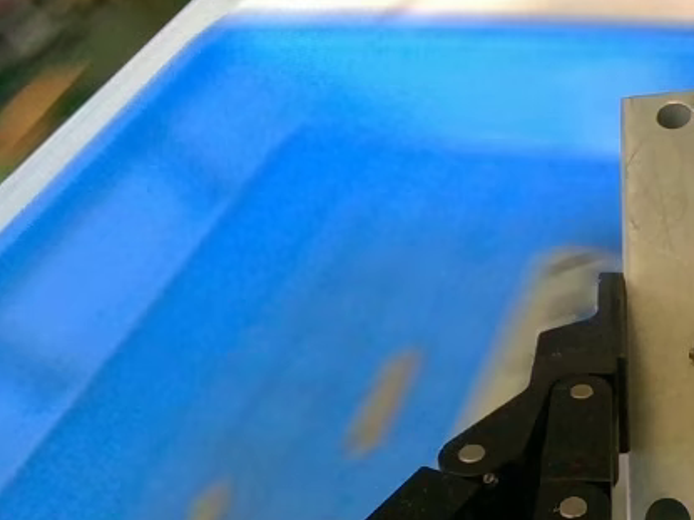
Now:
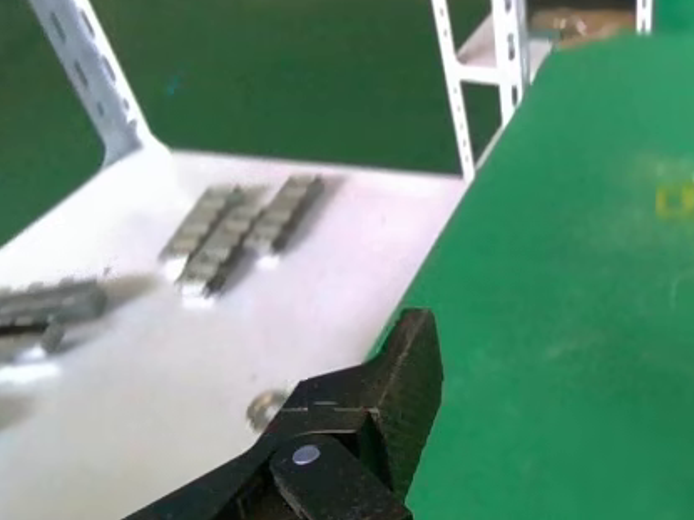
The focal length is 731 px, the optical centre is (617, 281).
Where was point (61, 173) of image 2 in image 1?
hidden
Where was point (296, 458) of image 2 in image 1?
on the gripper
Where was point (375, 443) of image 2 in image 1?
on the gripper
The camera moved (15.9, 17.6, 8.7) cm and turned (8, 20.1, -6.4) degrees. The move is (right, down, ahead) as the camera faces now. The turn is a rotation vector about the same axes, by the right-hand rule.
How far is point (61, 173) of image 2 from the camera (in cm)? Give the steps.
In image 1: hidden, so can't triangulate
Depth ~ 199.9 cm
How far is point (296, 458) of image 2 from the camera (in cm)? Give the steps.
In image 1: it moves with the camera, so can't triangulate
Depth ~ 10.6 cm
